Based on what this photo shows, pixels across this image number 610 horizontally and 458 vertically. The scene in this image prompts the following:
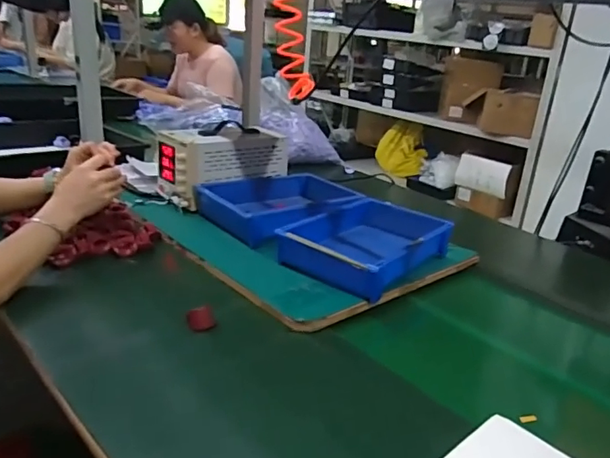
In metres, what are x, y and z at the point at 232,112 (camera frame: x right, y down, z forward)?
(-0.217, -0.356, 1.603)

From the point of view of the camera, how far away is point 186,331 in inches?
28.17

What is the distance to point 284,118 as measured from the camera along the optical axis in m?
1.611

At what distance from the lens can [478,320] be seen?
970 mm

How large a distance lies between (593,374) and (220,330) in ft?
3.410

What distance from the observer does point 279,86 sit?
1676 mm

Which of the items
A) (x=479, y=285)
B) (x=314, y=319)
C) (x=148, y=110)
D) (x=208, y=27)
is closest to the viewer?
(x=314, y=319)

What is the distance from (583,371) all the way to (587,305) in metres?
0.180

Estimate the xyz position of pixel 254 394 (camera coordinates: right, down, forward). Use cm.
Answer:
(-6.2, 20.5, 63.3)

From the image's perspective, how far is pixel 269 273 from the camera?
87.3cm

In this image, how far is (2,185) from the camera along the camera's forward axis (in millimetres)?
1001

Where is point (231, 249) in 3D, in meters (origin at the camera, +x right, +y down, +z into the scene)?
(-0.133, 0.039, 0.961)

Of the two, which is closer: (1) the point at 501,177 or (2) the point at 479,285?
(2) the point at 479,285

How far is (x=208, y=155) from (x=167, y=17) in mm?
1341

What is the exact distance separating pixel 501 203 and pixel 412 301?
84.31 inches

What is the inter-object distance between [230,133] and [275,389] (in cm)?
69.6

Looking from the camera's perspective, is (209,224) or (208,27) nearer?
(209,224)

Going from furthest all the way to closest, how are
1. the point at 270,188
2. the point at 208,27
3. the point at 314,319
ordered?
the point at 208,27, the point at 270,188, the point at 314,319

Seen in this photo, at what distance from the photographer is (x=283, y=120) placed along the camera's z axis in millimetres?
1608

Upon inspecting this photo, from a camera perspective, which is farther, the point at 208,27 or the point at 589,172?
the point at 208,27

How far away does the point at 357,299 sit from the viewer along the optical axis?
79.0 cm

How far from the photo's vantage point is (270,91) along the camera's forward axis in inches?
66.38

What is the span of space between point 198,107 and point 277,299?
46.67 inches
